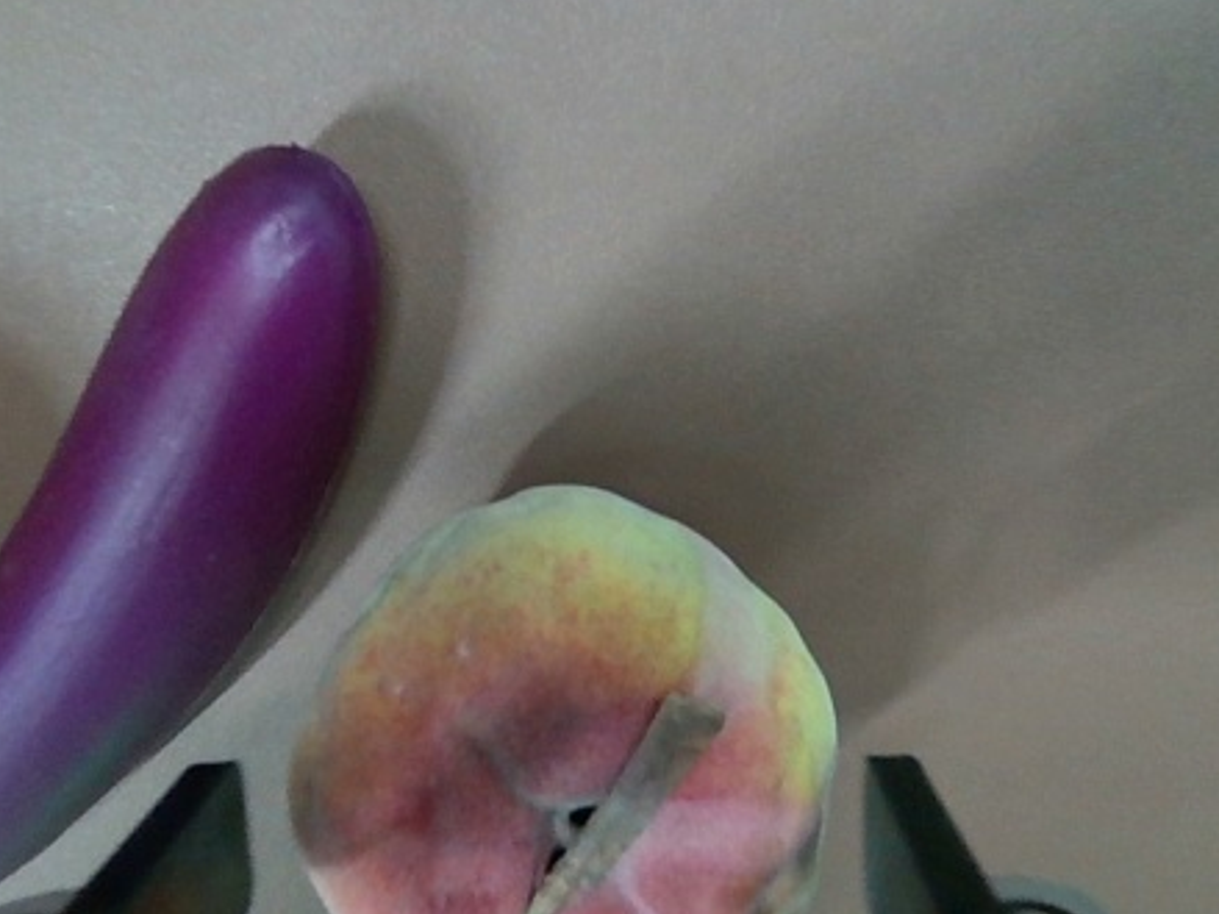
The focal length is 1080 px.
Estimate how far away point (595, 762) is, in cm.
12.8
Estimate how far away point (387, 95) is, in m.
0.169
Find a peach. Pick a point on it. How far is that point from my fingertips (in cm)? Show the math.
Where the fingertips would meet: at (557, 782), depth ~ 16.4 cm
Peach: at (567, 793), depth ~ 12.9 cm
Ahead = object depth - fingertip depth = 12.9 - 16.4 = -3.5 cm
Right of the fingertips ~ 0.4 cm
Down from the fingertips ~ -1.1 cm
Straight-line distance = sqrt(ahead**2 + right**2 + down**2) = sqrt((-3.5)**2 + 0.4**2 + (-1.1)**2) = 3.7 cm
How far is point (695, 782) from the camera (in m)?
0.130
